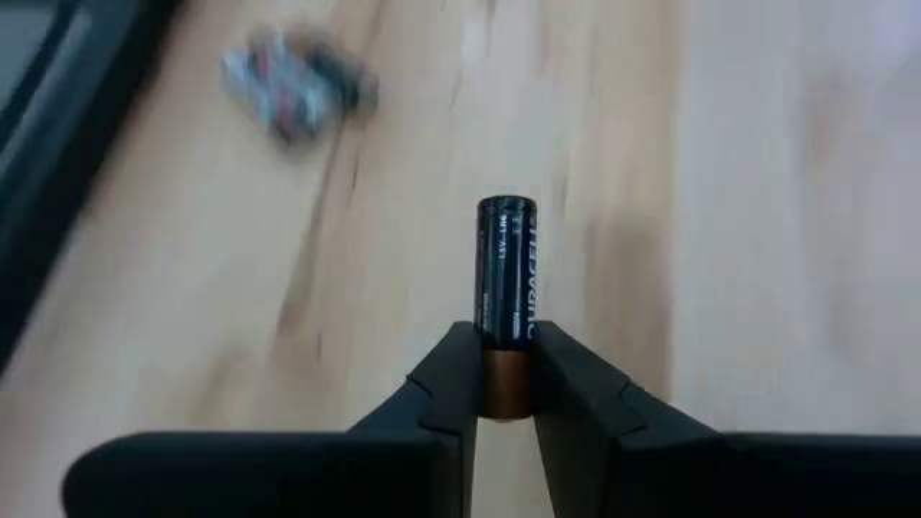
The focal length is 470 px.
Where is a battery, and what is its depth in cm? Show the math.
Pixel: (507, 213)
Opposite edges: (503, 348), (509, 196)
Apparent size = √((509 − 503)² + (348 − 196)²) = 152 px
True size ≈ 3.3 cm
Depth = focal length × true size / apparent size = 470 × 3.3 / 152 = 10.2 cm
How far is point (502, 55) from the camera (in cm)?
19.3
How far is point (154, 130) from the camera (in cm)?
19.5
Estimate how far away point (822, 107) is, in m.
0.171
